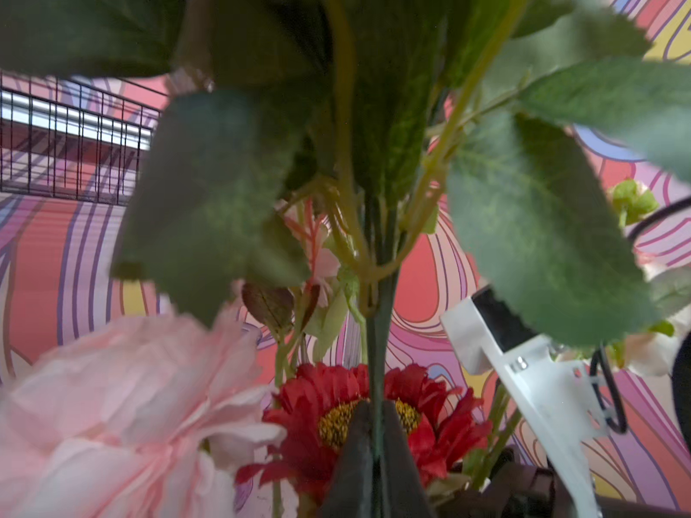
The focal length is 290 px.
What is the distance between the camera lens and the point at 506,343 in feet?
0.406

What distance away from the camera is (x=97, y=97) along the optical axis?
1.342ft

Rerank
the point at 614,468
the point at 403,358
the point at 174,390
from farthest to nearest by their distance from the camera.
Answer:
the point at 403,358 > the point at 614,468 > the point at 174,390

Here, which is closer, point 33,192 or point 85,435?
point 85,435

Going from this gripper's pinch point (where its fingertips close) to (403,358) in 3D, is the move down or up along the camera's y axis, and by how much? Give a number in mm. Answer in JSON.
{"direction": "down", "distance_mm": 174}

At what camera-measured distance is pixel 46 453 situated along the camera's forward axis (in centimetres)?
8.9

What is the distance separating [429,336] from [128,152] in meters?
0.609

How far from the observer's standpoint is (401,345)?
691 mm

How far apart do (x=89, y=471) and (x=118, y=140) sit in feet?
1.380

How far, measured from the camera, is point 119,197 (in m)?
0.442

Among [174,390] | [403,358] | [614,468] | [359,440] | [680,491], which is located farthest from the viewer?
[403,358]

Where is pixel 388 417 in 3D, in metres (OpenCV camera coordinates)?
(0.013, 0.043, 0.083)

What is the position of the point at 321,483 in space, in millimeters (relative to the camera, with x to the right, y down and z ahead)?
(-8, 77, 109)

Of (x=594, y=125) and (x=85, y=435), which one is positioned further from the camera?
(x=85, y=435)

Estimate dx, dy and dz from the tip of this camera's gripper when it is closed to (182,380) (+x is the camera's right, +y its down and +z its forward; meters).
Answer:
(-0.063, -0.011, 0.009)

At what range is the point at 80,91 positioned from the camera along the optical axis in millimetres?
396

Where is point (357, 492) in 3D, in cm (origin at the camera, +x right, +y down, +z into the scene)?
(0.3, 4.5, 6.1)

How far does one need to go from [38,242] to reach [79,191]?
7.3cm

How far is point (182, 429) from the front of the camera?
107 mm

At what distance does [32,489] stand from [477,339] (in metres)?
0.153

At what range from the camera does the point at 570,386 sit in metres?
0.116

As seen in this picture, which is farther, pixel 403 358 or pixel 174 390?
pixel 403 358

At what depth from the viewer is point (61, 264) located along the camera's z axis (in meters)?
0.414

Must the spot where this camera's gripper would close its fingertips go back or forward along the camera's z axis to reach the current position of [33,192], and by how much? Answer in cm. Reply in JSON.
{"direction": "forward", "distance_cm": 29.4}

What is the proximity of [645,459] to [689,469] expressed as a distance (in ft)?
0.143

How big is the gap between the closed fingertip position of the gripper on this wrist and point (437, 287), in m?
0.558

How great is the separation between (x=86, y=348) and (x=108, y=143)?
395mm
